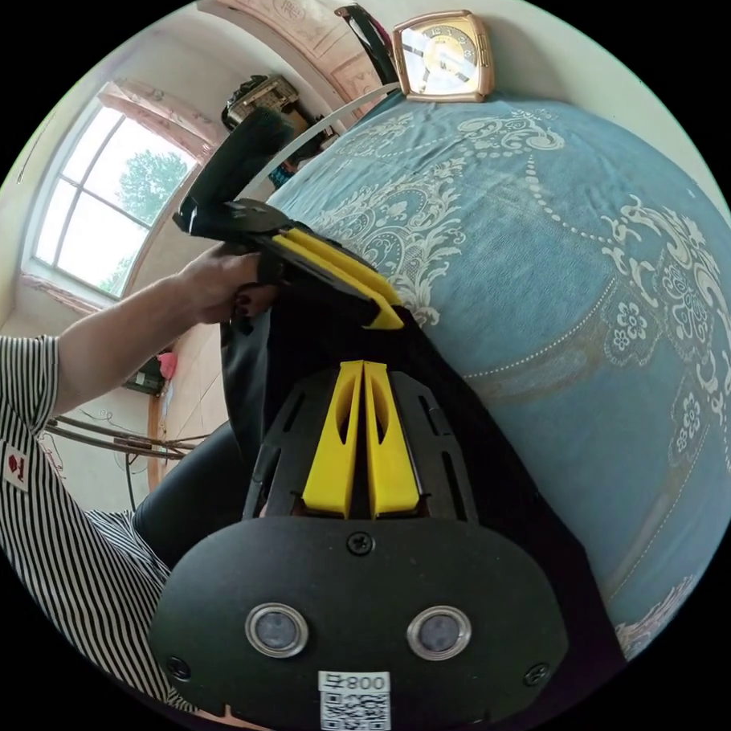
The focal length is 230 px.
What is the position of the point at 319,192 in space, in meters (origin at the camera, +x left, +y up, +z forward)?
(0.126, 0.480, 0.515)

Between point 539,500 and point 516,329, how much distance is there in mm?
162

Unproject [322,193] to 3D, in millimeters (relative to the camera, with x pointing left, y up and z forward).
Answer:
(113, 458, 499)

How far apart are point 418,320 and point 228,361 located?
33.4 centimetres

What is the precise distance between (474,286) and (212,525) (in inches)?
20.27

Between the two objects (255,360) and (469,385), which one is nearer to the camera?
(469,385)

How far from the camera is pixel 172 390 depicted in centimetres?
260.7

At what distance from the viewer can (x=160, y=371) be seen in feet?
9.12

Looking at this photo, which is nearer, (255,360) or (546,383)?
(546,383)

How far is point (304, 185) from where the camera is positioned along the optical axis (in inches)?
23.30

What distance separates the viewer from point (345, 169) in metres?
0.50

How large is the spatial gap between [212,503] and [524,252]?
22.23 inches

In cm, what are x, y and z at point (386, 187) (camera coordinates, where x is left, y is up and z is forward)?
(-4.4, 35.6, 37.2)

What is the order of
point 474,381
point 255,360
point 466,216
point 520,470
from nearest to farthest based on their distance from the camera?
point 520,470 < point 474,381 < point 466,216 < point 255,360

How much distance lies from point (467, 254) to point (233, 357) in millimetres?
406

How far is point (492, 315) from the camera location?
213mm

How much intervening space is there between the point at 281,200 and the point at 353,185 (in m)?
0.38

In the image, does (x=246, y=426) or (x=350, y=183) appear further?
(x=350, y=183)

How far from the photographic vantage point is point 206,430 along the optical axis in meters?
1.72

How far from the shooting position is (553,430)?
6.04 inches

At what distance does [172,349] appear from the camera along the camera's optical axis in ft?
9.87

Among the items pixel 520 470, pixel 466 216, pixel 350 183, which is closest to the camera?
pixel 520 470

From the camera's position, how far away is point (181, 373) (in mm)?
2497
